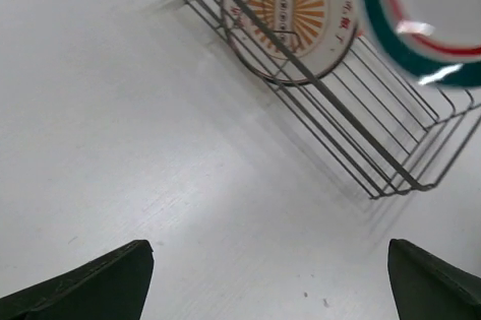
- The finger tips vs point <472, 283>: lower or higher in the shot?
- higher
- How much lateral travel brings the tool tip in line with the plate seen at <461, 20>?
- right by 12.8 centimeters
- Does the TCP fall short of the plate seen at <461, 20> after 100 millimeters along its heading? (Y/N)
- Y
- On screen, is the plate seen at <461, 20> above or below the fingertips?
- above
